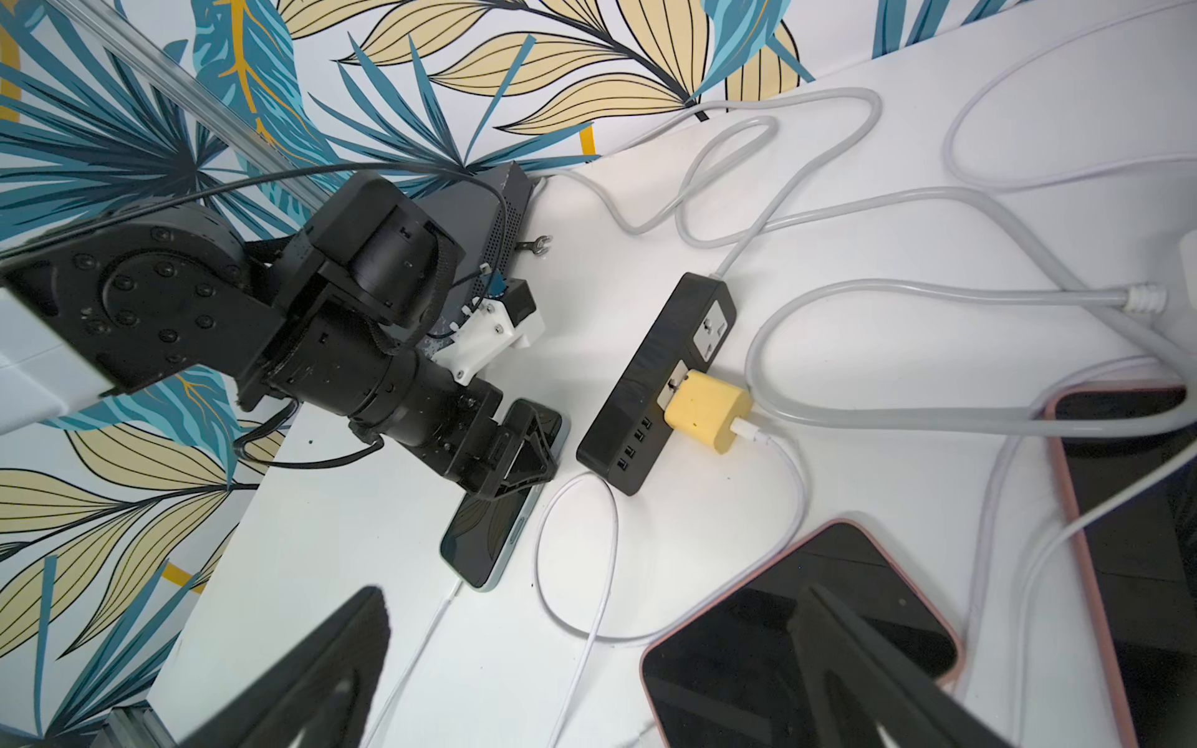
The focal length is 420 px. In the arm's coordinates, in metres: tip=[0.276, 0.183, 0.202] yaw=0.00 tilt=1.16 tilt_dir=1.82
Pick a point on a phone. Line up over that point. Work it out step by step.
Phone: pixel (721, 676)
Going straight down, the gripper lands at: (758, 661)
Gap right in the picture ≈ -0.021 m
Gap up in the picture ≈ -0.006 m
Picture right, in the arm's axes = (cos(yaw), sin(yaw)) = (cos(0.00), sin(0.00)) = (1.000, 0.000)
Picture up, in the arm's axes = (-sin(yaw), cos(yaw)) = (0.000, 1.000)
Move = gap right × picture right + gap up × picture up = -0.021 × (1.000, 0.000) + (-0.006) × (0.000, 1.000) = (-0.021, -0.006) m
Goal = tip + move = (0.276, 0.183) + (-0.021, -0.006) = (0.255, 0.177) m
Distance to move = √((-0.021)² + (-0.006)²) = 0.022 m
Lined up before the move (within 0.02 m)? 0.022 ≥ 0.02, so no
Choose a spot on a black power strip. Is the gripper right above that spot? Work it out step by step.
Black power strip: pixel (629, 432)
Going straight down, the gripper lands at: (758, 661)
Gap right in the picture ≈ -0.049 m
Gap up in the picture ≈ 0.120 m
Picture right, in the arm's axes = (cos(yaw), sin(yaw)) = (cos(0.00), sin(0.00)) = (1.000, 0.000)
Picture up, in the arm's axes = (-sin(yaw), cos(yaw)) = (0.000, 1.000)
Move = gap right × picture right + gap up × picture up = -0.049 × (1.000, 0.000) + 0.120 × (0.000, 1.000) = (-0.049, 0.120) m
Goal = tip + move = (0.276, 0.183) + (-0.049, 0.120) = (0.227, 0.303) m
Distance to move = √((-0.049)² + 0.120²) = 0.130 m
Lined up (within 0.02 m)? 0.130 ≥ 0.02, so no
